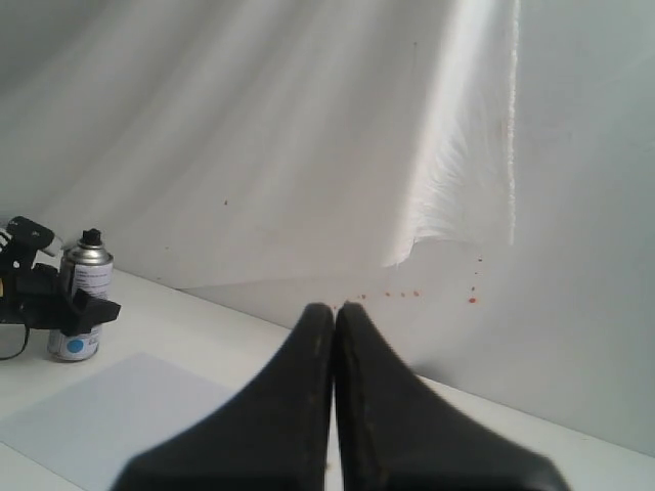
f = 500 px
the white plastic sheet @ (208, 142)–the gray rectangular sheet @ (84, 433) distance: 0.464m.
